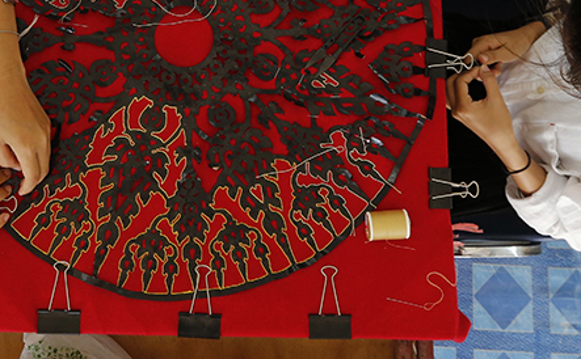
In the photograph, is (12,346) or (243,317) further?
(12,346)

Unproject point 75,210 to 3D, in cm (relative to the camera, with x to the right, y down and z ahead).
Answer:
(-34, 5, 103)

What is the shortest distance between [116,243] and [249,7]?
44cm

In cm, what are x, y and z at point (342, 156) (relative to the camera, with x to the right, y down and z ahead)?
(8, -4, 112)

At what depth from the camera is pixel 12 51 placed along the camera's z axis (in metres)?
1.00

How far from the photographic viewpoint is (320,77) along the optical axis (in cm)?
112

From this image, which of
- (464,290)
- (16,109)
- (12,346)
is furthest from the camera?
(464,290)

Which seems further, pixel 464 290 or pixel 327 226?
pixel 464 290

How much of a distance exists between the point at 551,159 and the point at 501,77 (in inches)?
7.2

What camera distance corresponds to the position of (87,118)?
3.40 feet

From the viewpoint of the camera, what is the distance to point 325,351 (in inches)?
57.8

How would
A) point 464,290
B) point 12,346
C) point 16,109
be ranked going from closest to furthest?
point 16,109 < point 12,346 < point 464,290

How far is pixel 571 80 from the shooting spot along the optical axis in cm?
118

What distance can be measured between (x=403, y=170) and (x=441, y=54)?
0.21m

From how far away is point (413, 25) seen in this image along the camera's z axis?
116 cm

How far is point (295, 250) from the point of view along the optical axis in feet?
3.58

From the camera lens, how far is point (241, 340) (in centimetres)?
144

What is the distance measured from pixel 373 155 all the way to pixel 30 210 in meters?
0.56

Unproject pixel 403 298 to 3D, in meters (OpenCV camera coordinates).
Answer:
(0.17, 0.18, 1.12)

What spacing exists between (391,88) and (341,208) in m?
0.22

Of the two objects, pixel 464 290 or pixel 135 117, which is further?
pixel 464 290

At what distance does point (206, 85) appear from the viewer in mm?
1078

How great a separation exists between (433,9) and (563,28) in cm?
20
